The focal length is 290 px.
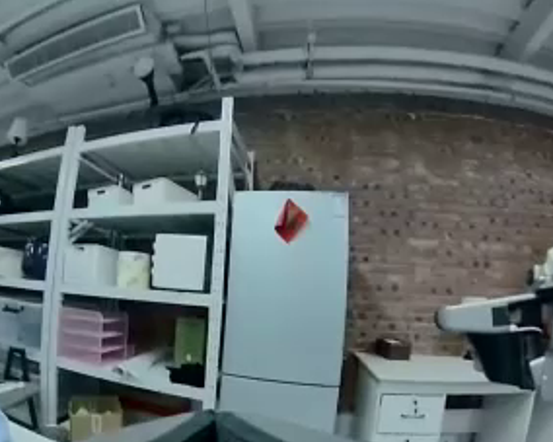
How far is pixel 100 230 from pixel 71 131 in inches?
28.71

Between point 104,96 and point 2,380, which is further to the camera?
point 104,96

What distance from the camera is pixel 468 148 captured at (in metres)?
2.06

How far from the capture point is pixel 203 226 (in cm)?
161.0

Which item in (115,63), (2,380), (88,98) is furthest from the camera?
(88,98)

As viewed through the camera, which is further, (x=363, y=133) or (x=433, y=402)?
(x=363, y=133)

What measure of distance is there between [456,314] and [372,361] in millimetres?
1448

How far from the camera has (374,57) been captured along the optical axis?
1815mm

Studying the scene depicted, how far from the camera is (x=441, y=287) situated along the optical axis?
6.016ft

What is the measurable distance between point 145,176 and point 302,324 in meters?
1.53

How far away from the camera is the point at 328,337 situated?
1217 millimetres

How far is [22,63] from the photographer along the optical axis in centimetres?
162.2

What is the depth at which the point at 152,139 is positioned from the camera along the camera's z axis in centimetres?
149.0

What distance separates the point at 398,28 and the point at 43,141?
3327 millimetres

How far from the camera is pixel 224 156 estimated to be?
1.39 metres

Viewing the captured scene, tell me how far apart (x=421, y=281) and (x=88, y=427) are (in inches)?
84.32

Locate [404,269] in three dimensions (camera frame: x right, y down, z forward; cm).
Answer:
(82.9, 29.6, 187.8)

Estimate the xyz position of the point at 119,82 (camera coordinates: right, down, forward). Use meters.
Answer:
(-1.156, -1.118, 1.996)

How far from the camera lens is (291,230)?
52.63 inches

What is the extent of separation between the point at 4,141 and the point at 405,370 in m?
4.14

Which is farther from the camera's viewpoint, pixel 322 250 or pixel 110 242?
pixel 110 242

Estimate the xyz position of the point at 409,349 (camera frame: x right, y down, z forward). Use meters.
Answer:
(0.780, 0.698, 1.556)

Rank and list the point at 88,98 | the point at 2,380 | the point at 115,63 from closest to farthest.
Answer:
the point at 2,380 → the point at 115,63 → the point at 88,98
